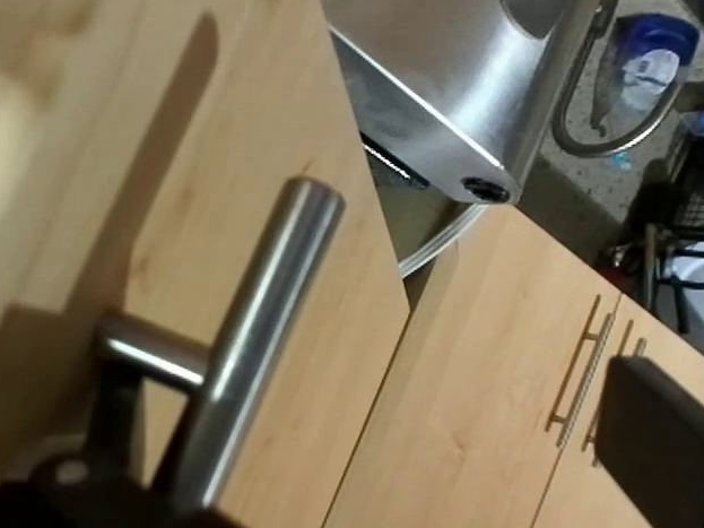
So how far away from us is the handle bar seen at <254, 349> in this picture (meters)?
0.137 m

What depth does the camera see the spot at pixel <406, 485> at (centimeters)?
116.4 cm

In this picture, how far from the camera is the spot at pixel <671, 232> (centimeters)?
210.6 cm

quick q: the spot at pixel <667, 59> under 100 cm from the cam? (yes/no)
No

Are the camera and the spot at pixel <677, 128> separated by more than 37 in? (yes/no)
Yes

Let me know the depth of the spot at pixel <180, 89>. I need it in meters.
0.146 m

